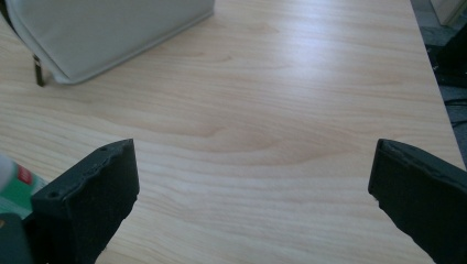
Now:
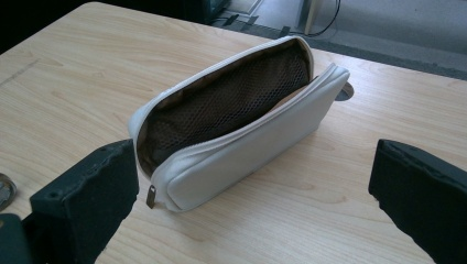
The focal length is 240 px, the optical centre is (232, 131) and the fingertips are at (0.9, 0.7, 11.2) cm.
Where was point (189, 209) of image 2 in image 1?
[80, 81]
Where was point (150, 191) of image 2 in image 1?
[36, 67]
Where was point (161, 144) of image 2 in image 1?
out of view
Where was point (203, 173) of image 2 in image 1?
[61, 10]
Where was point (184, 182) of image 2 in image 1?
[35, 7]
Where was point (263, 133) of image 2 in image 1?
out of view
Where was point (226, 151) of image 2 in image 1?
out of view
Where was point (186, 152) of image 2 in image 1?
out of view
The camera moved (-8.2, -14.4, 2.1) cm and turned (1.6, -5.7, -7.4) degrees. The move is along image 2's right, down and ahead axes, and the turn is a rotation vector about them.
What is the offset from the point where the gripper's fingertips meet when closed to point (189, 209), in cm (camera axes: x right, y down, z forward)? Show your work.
Match in image 1: (80, 81)
Lens distortion: small
Without the rotation = (80, 81) rotated by (-1.6, 5.7, 7.4) degrees = (119, 74)
Disparity in y = 74 − 209 = -135 px
Pixels from centre = 74 − 131 = -57 px
Depth = (focal length × move down − pixels from centre × move ahead) ÷ disparity = (240 × (-14.4) − (-57) × 2.1) ÷ (-135) = (-3456 − (-119.7)) ÷ (-135) = -3336.3 ÷ (-135) = 24.7 cm
Right of the camera = (x − centre x) × depth ÷ focal length = (189 − 232) × 24.7 ÷ 240 = -4.4 cm
Down from the camera = (y − centre y) × depth ÷ focal length = (209 − 131) × 24.7 ÷ 240 = 8.0 cm
Offset = (right, down, depth) − fingertips = (-4.4, 8.0, 24.7) − (0.9, 0.7, 11.2) = (-5.3, 7.3, 13.5) cm
If I closed now, would that point be between the fingertips? no
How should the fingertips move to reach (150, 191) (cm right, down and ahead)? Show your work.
Match in image 1: (36, 67)
Lens distortion: small
Without the rotation = (36, 67) rotated by (-1.6, 5.7, 7.4) degrees = (83, 57)
Disparity in y = 57 − 191 = -134 px
Pixels from centre = 57 − 131 = -74 px
Depth = (focal length × move down − pixels from centre × move ahead) ÷ disparity = (240 × (-14.4) − (-74) × 2.1) ÷ (-134) = (-3456 − (-155.4)) ÷ (-134) = -3300.6 ÷ (-134) = 24.6 cm
Right of the camera = (x − centre x) × depth ÷ focal length = (150 − 232) × 24.6 ÷ 240 = -8.4 cm
Down from the camera = (y − centre y) × depth ÷ focal length = (191 − 131) × 24.6 ÷ 240 = 6.2 cm
Offset = (right, down, depth) − fingertips = (-8.4, 6.2, 24.6) − (0.9, 0.7, 11.2) = (-9.3, 5.5, 13.4) cm
If I closed now, would that point be between the fingertips? no
